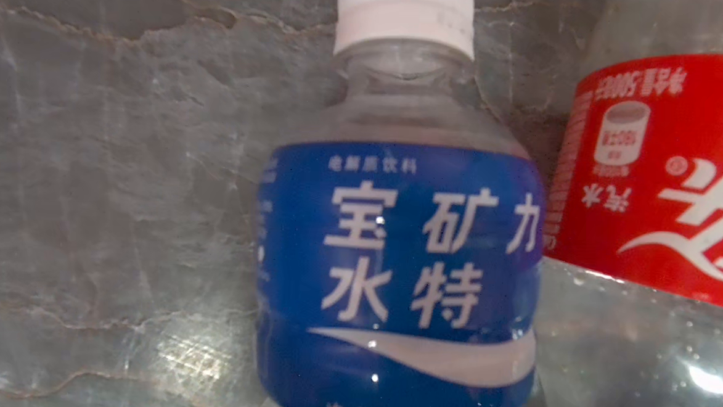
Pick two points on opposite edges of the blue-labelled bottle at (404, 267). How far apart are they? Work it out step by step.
Actual size ≈ 5.4 cm
Edge pixels: (258, 265), (538, 269)
Apparent size = √((538 − 258)² + (269 − 265)²) = 280 px
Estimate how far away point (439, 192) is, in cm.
6.9
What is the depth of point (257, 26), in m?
0.120
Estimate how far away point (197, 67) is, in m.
0.119
